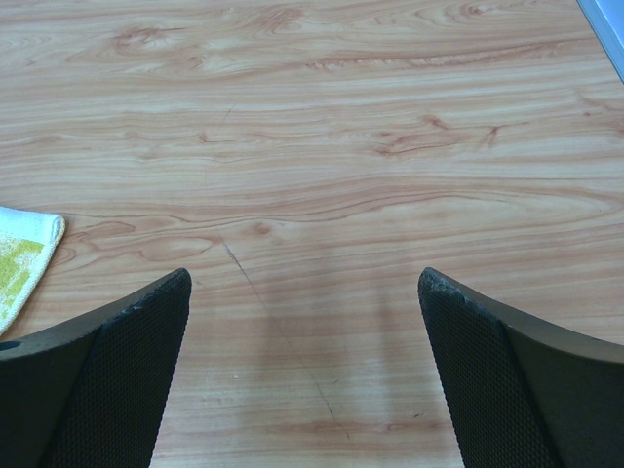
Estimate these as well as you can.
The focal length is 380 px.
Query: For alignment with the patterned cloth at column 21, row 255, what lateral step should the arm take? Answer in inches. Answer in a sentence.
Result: The left/right gap between the gripper fingers and the patterned cloth at column 21, row 255 measures 6.6 inches to the left.
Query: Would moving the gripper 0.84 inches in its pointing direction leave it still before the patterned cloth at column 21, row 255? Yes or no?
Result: Yes.
